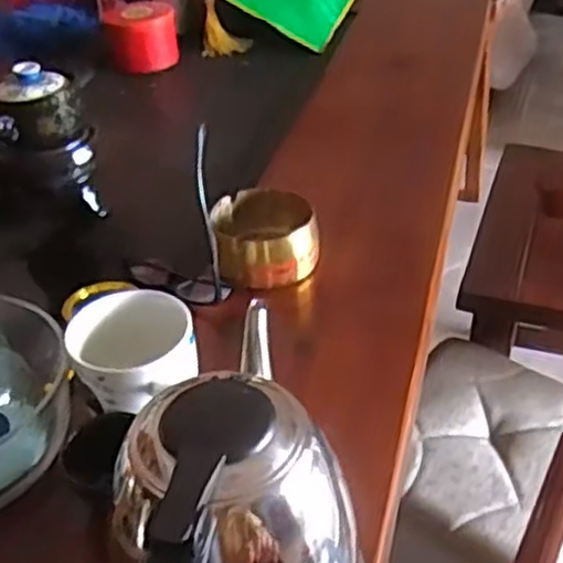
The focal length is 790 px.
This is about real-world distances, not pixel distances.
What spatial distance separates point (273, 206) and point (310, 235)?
0.182 feet

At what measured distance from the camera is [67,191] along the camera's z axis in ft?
2.632

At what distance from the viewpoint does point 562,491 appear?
0.505m

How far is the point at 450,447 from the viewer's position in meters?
1.003

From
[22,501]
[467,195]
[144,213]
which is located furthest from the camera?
[467,195]

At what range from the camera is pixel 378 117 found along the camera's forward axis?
97.6cm

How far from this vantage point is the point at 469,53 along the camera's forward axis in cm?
113.2

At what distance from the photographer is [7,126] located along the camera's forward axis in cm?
74.8

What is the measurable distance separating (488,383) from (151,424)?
810mm

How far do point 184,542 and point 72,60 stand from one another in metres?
1.037

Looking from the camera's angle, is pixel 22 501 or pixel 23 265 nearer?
pixel 22 501

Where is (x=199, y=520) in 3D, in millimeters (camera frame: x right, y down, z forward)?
(-34, 97, 322)

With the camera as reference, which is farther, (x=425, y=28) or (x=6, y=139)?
(x=425, y=28)

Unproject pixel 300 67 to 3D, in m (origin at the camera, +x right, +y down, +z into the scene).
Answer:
(0.028, -0.306, 1.140)

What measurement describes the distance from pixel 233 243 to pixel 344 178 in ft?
0.678

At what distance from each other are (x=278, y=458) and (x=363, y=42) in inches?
37.18

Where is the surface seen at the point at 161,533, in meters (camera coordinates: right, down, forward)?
(-0.049, 0.102, 0.320)

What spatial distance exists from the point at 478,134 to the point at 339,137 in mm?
1191

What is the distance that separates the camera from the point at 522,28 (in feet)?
8.361

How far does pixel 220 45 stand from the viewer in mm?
1228

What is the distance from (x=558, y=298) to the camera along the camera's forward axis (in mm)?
1126

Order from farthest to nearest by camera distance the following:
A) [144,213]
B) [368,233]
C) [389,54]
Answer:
[389,54] > [144,213] > [368,233]

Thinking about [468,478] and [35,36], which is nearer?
[468,478]
